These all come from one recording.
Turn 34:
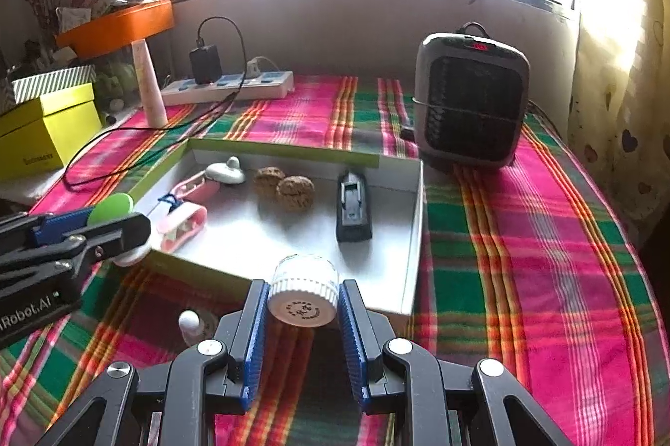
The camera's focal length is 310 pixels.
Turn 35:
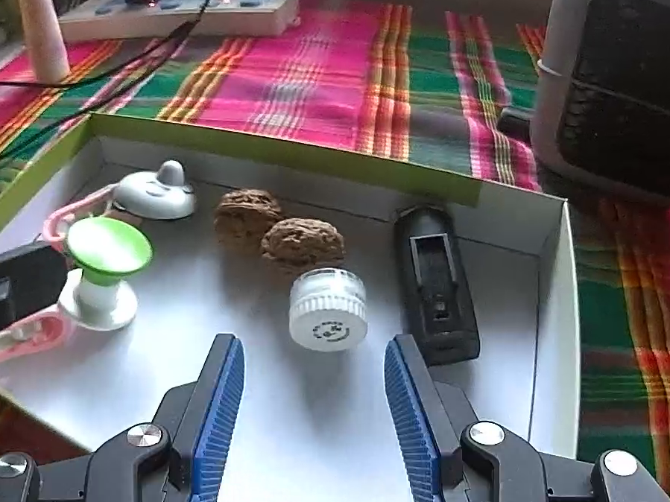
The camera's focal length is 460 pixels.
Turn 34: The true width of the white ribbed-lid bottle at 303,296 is 2.5 centimeters.
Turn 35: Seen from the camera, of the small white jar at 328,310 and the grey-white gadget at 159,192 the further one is the grey-white gadget.
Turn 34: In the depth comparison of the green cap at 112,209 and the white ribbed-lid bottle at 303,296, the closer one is the white ribbed-lid bottle.
